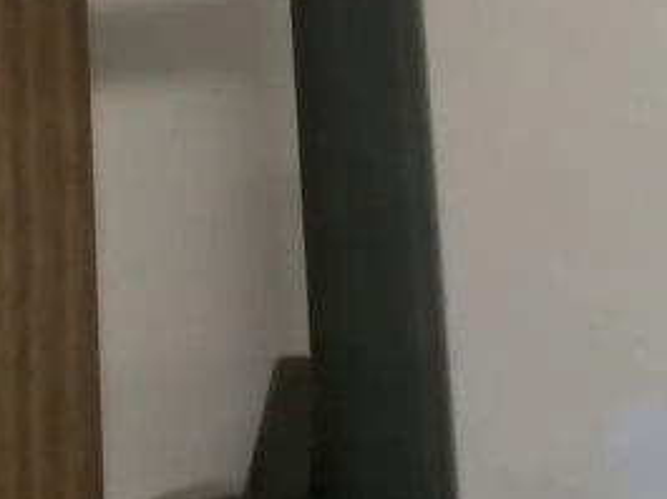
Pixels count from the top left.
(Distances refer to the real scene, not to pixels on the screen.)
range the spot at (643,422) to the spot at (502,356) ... 23 mm
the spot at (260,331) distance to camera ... 237 mm
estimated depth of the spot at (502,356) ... 231 mm
